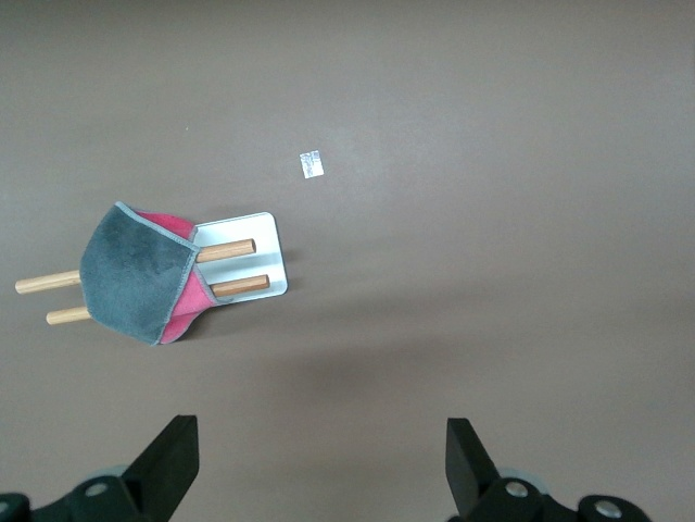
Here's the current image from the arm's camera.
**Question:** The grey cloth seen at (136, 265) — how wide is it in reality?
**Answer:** About 104 mm.

